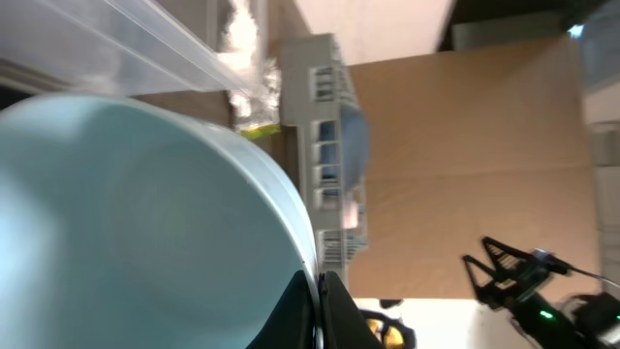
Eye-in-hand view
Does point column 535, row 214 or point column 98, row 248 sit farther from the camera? point column 535, row 214
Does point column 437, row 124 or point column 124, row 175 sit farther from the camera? point column 437, row 124
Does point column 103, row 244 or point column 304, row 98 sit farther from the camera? point column 304, row 98
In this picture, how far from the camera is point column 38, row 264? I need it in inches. about 4.4 in
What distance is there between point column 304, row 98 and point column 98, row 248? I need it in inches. about 18.7 in
